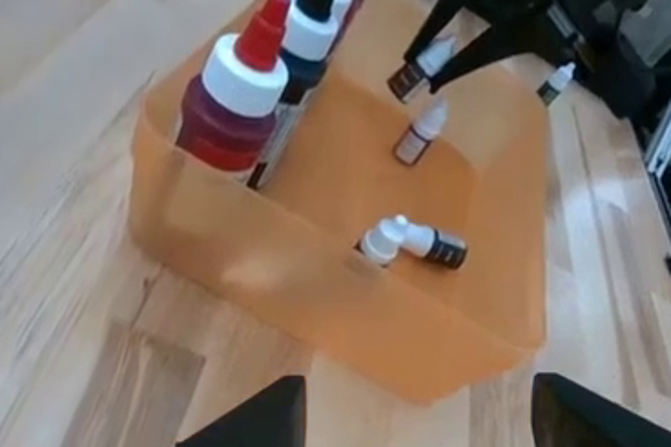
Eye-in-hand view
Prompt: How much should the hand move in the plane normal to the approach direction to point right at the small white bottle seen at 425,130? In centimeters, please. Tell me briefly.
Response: Go 2.5 centimeters to the right and 2.8 centimeters up.

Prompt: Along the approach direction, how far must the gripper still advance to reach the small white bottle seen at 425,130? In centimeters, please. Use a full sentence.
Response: Depth-wise, along the approach, the small white bottle seen at 425,130 lies in front of the fingers by 30.4 centimeters.

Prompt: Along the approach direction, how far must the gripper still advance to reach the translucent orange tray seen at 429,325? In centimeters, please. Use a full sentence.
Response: Depth-wise, along the approach, the translucent orange tray seen at 429,325 lies in front of the fingers by 12.6 centimeters.

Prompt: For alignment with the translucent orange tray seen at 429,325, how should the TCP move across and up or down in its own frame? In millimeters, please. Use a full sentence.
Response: Move the gripper 13 millimeters to the right and 36 millimeters down.

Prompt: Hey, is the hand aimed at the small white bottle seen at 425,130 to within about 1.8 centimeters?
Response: Nope.

